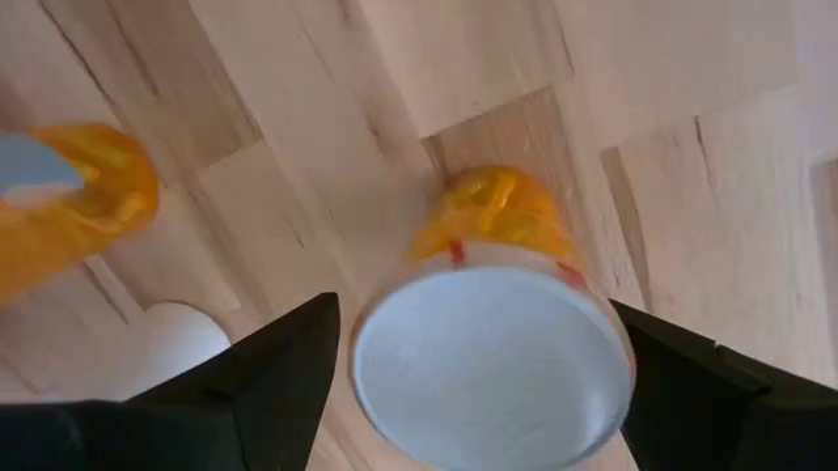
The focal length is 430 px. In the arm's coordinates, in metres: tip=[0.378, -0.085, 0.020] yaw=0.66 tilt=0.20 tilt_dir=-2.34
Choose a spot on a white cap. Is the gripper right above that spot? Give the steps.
White cap: at (373, 353)
Spot straight below the gripper: (467, 309)
Offset right in the image ~ -0.011 m
Offset up in the image ~ 0.015 m (measured in the arm's xy plane; from this camera angle, the point appears below the landing spot)
Image right, in the arm's axes = (cos(yaw), sin(yaw)) = (cos(0.66), sin(0.66)) = (0.790, 0.613)
Image up, in the arm's axes = (-sin(yaw), cos(yaw)) = (-0.613, 0.790)
Move = offset right * image right + offset up * image up = -0.011 * (0.790, 0.613) + 0.015 * (-0.613, 0.790) = (-0.018, 0.005) m
Goal = tip + move = (0.378, -0.085) + (-0.018, 0.005) = (0.360, -0.080) m
Distance to move = sqrt((-0.018)**2 + 0.005**2) = 0.019 m
Lined up (within 0.02 m)? 0.019 < 0.02, so yes
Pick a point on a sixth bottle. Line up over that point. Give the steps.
Sixth bottle: at (491, 353)
Spot straight below the gripper: (467, 309)
Offset right in the image ~ 0.007 m
Offset up in the image ~ 0.017 m (measured in the arm's xy plane; from this camera angle, the point appears below the landing spot)
Image right, in the arm's axes = (cos(yaw), sin(yaw)) = (cos(0.66), sin(0.66)) = (0.790, 0.613)
Image up, in the arm's axes = (-sin(yaw), cos(yaw)) = (-0.613, 0.790)
Move = offset right * image right + offset up * image up = 0.007 * (0.790, 0.613) + 0.017 * (-0.613, 0.790) = (-0.005, 0.018) m
Goal = tip + move = (0.378, -0.085) + (-0.005, 0.018) = (0.373, -0.067) m
Distance to move = sqrt((-0.005)**2 + 0.018**2) = 0.019 m
Lined up before moving (within 0.02 m)? 0.019 < 0.02, so yes
